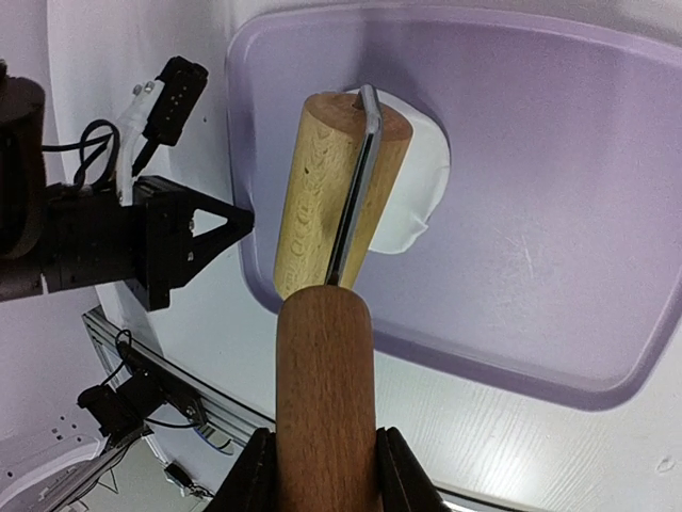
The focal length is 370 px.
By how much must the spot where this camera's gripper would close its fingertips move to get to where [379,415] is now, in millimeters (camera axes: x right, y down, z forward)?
(39, 90, 212)

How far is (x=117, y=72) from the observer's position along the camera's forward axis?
291mm

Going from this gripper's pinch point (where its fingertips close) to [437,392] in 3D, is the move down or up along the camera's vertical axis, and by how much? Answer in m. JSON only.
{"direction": "down", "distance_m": 0.052}

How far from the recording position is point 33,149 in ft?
0.380

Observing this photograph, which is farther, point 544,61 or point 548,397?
point 548,397

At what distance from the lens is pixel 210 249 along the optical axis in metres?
0.242

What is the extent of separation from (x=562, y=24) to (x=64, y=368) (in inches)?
30.91

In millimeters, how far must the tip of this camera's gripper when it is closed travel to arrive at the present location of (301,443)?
23

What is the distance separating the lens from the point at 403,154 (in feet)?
0.413

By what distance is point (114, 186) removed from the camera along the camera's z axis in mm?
193

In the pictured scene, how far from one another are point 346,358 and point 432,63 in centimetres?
15.8

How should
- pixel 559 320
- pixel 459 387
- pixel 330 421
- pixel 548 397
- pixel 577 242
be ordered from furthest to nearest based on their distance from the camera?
pixel 459 387 > pixel 548 397 > pixel 559 320 > pixel 577 242 > pixel 330 421

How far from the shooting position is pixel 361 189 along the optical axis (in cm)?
10.9

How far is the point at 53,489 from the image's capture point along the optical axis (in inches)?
19.22

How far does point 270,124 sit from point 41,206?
153 mm

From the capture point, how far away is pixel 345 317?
3.76 inches

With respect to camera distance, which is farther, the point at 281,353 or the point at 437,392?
the point at 437,392

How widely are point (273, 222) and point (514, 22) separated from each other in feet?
0.677

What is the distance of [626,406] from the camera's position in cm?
18.7

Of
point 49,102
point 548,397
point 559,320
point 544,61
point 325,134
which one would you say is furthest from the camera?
point 49,102

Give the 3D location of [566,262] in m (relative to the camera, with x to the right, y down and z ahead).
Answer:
(0.130, 0.003, 0.178)

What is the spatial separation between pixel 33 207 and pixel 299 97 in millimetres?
165

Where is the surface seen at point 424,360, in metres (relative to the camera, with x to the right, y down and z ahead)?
(0.065, 0.074, 0.251)

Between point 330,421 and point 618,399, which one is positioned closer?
point 330,421

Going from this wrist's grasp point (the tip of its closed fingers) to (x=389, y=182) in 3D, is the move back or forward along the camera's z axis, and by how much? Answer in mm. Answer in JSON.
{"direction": "forward", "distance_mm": 35}

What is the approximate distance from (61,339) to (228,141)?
20.80 inches

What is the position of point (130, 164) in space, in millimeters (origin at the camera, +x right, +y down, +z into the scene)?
(-118, -54, 188)
